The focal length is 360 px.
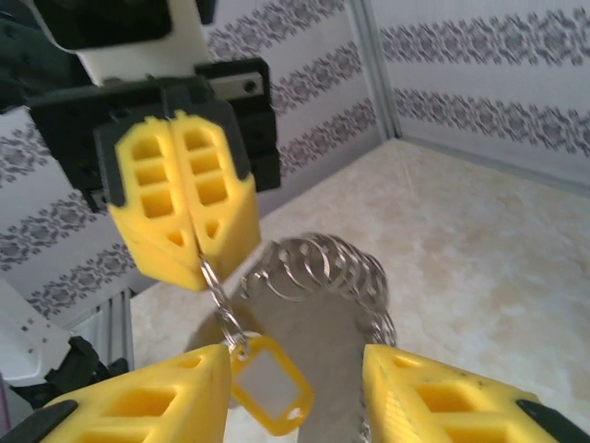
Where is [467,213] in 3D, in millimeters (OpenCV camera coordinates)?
(280, -19, 585)

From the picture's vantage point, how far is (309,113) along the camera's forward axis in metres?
0.824

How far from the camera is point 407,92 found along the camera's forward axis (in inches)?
31.68

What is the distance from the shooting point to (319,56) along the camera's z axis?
0.782 meters

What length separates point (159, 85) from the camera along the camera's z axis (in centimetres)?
15.1

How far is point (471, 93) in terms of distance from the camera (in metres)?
0.654

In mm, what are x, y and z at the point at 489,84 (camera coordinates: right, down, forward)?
(329, -239, 610)

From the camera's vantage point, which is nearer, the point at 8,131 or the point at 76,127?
the point at 76,127

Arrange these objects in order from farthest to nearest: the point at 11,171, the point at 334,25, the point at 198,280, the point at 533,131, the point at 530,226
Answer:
the point at 334,25, the point at 11,171, the point at 533,131, the point at 530,226, the point at 198,280

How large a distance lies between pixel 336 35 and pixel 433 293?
586 millimetres

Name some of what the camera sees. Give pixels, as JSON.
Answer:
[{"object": "keyring", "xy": [343, 261]}]

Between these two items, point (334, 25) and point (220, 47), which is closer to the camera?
point (220, 47)

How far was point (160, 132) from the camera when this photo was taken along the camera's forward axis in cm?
13.5

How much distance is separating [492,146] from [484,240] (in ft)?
0.802

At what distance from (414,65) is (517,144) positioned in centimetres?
26.3

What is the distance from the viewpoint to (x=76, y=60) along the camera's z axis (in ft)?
0.654

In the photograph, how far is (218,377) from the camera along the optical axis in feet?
0.272

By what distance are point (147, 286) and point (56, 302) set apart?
18.0 cm
